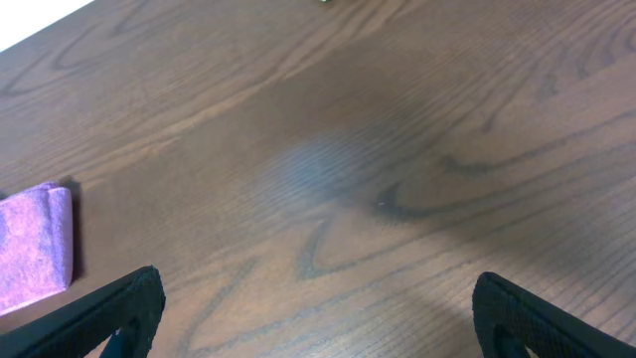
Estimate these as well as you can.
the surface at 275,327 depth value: 11 inches
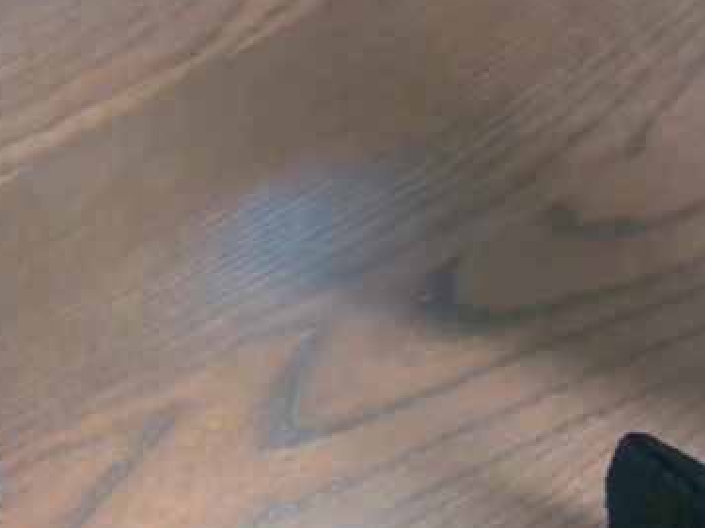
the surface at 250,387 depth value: 12 inches
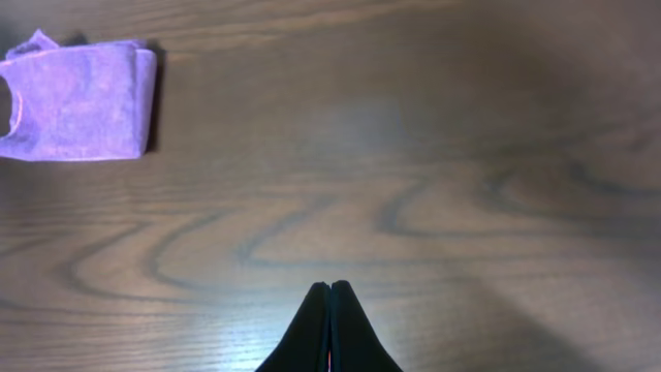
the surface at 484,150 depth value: 12 inches
